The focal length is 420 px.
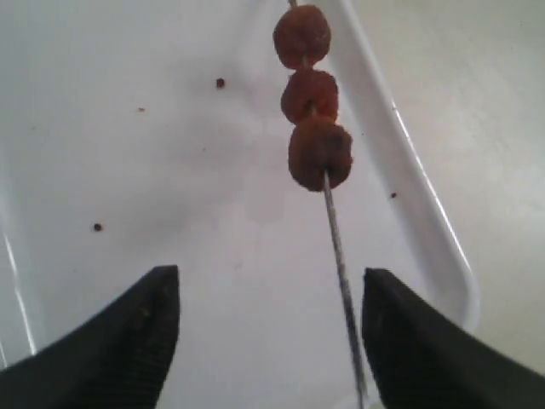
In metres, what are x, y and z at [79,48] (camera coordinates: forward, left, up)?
(0.188, 0.085, 0.060)

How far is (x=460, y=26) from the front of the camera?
0.852ft

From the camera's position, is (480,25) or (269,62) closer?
(269,62)

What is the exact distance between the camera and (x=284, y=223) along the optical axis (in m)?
0.191

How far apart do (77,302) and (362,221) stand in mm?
127

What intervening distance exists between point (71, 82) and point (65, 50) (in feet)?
0.051

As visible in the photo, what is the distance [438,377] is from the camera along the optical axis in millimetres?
74

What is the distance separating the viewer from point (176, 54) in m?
0.200

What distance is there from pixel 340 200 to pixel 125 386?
0.139 metres

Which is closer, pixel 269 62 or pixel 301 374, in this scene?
pixel 301 374

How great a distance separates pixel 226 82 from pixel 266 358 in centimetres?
12.6

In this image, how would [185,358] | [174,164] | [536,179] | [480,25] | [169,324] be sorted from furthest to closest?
[480,25] → [536,179] → [174,164] → [185,358] → [169,324]

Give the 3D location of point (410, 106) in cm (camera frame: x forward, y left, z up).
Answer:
(23.2, -7.7, 4.3)

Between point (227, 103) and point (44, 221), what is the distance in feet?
0.304

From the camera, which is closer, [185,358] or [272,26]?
[185,358]

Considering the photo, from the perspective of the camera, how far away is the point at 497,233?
0.223m

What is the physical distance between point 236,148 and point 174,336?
0.325ft

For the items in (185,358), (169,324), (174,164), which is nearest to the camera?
(169,324)

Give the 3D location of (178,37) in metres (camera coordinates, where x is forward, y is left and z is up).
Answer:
(0.202, 0.044, 0.071)

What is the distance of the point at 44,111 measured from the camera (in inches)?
6.92

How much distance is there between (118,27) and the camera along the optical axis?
0.196 meters

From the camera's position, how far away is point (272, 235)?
0.188 m

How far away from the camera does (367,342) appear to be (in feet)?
0.372
